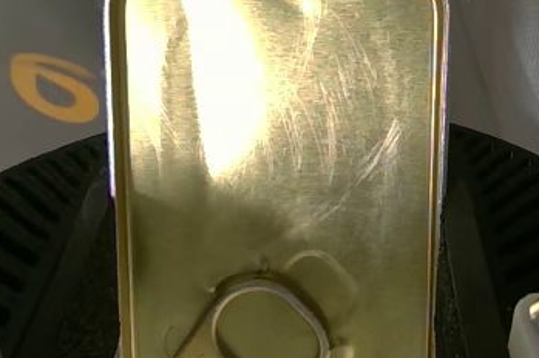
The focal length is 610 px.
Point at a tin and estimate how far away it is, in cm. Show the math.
Location: (298, 193)
Edges: (116, 199), (440, 199)
Size in pixels = 440 - 116 = 324 px
Real size ~ 5.2 cm
Depth = focal length * real size / size in pixels = 610 * 5.2 / 324 = 9.8 cm
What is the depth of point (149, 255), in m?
0.097
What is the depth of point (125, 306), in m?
0.097
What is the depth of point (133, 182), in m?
0.097
